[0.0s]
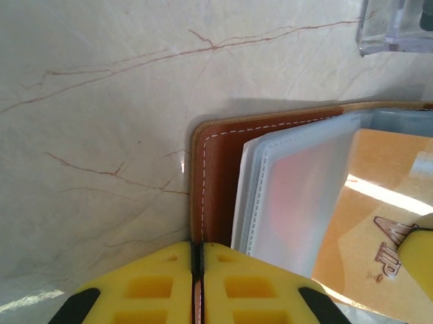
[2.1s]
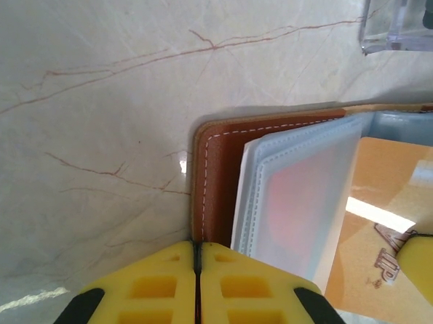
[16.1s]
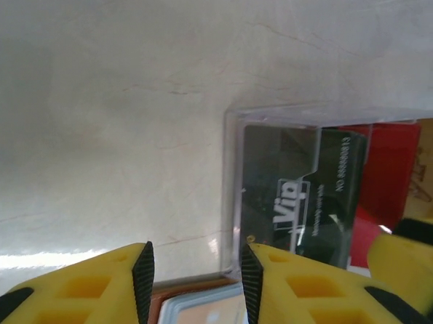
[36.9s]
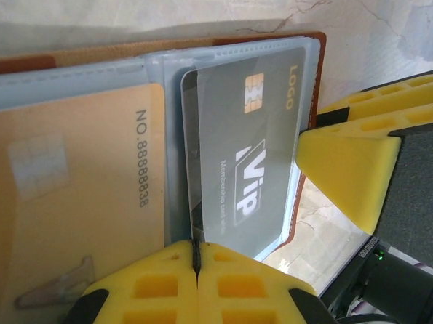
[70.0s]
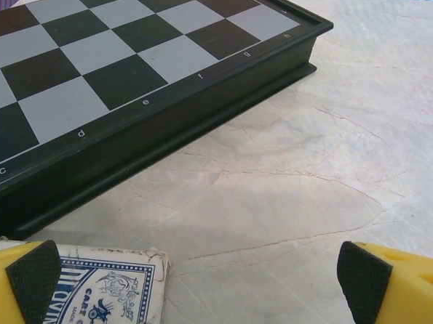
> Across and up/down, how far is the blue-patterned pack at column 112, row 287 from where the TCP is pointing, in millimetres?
left: 37, then down: 36
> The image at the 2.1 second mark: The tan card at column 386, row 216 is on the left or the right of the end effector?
right
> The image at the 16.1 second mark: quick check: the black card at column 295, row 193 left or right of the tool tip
right
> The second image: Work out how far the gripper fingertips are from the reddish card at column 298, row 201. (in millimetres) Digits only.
38
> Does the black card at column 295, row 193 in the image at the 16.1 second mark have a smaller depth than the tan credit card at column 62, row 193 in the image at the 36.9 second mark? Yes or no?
no
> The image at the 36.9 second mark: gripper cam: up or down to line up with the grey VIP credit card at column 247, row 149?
up
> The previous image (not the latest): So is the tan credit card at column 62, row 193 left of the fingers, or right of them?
left
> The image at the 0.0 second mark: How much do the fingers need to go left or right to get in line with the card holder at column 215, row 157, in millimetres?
right: 5
